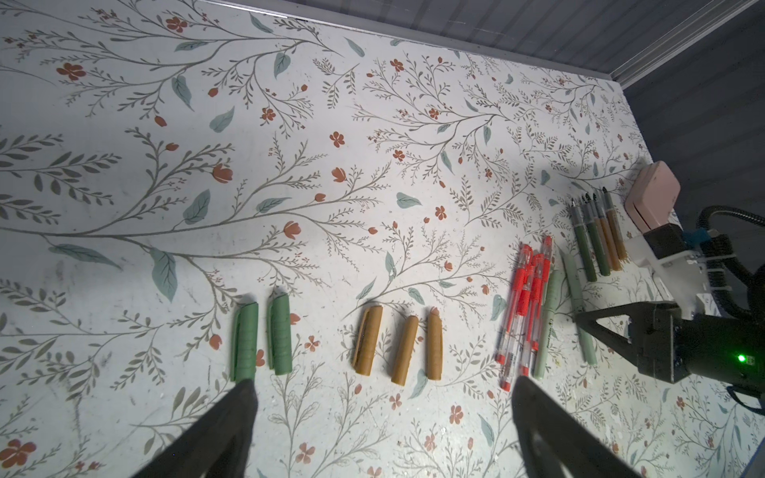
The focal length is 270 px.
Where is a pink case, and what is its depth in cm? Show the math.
Location: (654, 191)
Opposite edges: (631, 189), (673, 204)
Size in the image = √((673 - 631)² + (204 - 189)²) = 45 px
Physical size ≈ 8.4 cm
Depth = focal length · physical size / size in the image = 270 · 8.4 / 45 = 50.4 cm
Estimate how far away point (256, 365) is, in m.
0.21
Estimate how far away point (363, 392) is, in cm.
23.6
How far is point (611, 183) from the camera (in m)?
0.49
